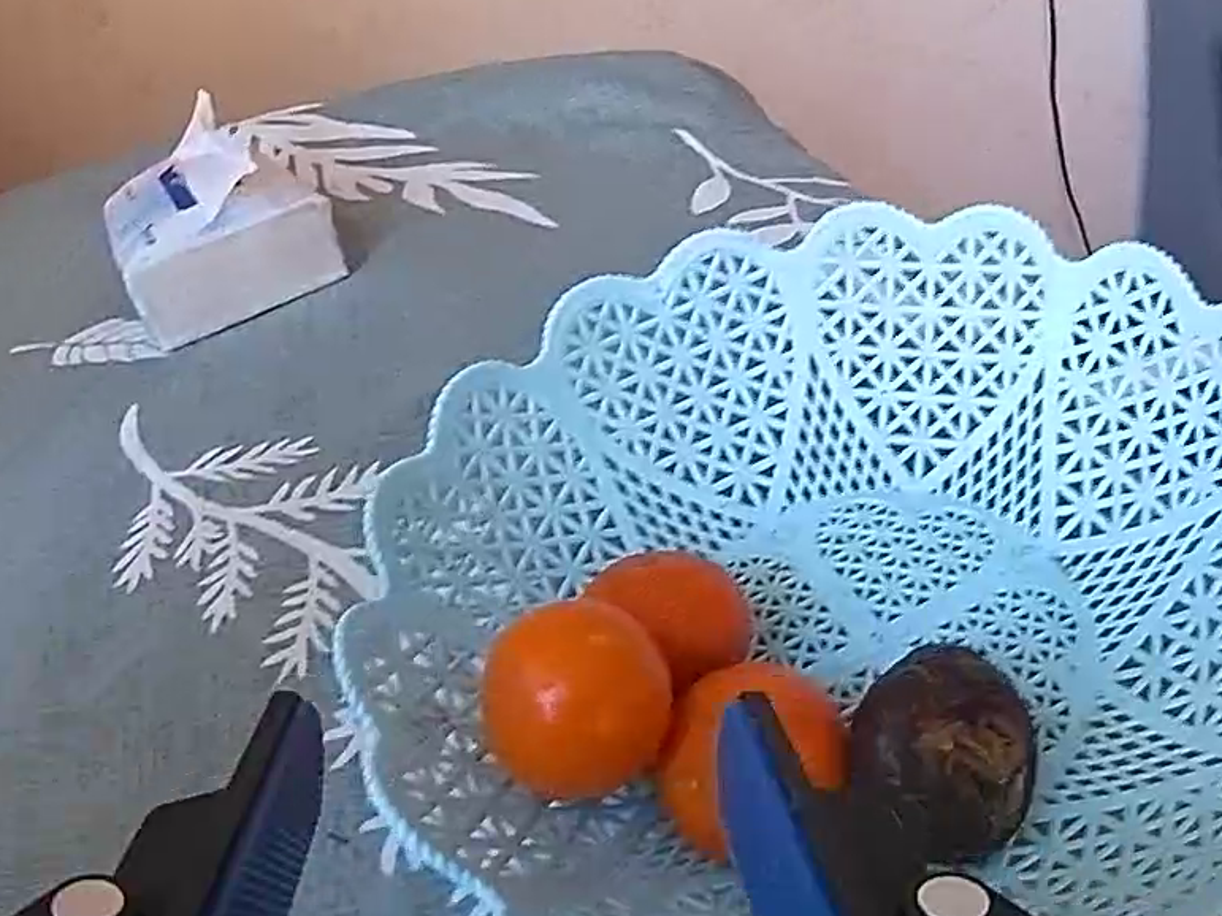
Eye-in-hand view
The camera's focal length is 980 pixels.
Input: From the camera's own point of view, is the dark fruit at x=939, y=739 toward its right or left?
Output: right
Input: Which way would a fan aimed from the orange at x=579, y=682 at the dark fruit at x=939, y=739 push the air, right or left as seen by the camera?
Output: right
